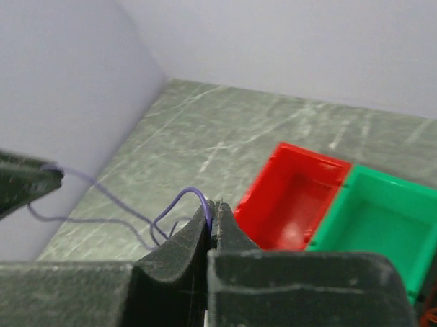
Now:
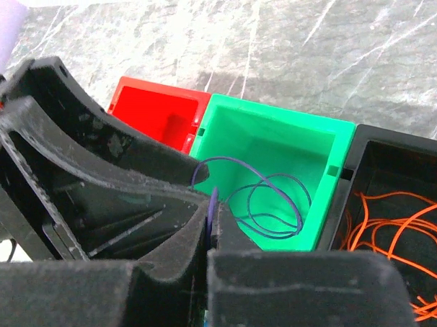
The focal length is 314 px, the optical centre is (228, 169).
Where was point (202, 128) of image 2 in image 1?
[346, 184]
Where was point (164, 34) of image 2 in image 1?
[292, 119]
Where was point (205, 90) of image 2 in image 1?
hidden
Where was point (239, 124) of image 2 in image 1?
[364, 187]
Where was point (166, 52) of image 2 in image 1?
[294, 132]
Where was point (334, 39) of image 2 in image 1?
[426, 148]
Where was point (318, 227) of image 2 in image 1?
[433, 253]
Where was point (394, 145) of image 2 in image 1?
out of view
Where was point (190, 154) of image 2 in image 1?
[337, 198]
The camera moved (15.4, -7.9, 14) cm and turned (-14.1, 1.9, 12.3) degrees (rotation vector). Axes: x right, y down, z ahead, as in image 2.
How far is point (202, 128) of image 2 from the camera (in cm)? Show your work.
In image 1: (346, 184)
Lens distortion: small
With the camera's turn undone = (346, 184) rotated by (14.1, -1.9, -12.3) degrees = (330, 82)
Shift in x = 330 − 202 = 128 px
Pixels from centre = 330 − 228 = 102 px
Depth = (focal length × move right − pixels from centre × move ahead) / shift = (314 × 15.4 − 102 × 14) / 128 = (4835.6 − 1428) / 128 = 3407.6 / 128 = 26.6 cm
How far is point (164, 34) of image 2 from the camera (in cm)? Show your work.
In image 1: (292, 119)
Lens distortion: small
With the camera's turn undone = (292, 119) rotated by (14.1, -1.9, -12.3) degrees = (264, 23)
Shift in x = 264 − 164 = 100 px
Pixels from centre = 264 − 228 = 36 px
Depth = (focal length × move right − pixels from centre × move ahead) / shift = (314 × 15.4 − 36 × 14) / 100 = (4835.6 − 504) / 100 = 4331.6 / 100 = 43.3 cm
